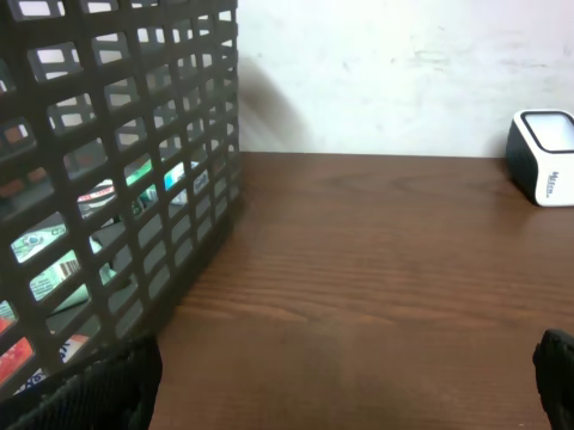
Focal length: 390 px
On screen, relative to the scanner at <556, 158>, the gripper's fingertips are lower.
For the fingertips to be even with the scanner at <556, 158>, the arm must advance 36.7 cm.
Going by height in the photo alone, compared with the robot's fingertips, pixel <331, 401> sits lower.
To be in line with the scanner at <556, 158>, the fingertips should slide 24.9 cm to the right.
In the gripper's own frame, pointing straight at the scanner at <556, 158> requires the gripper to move down.
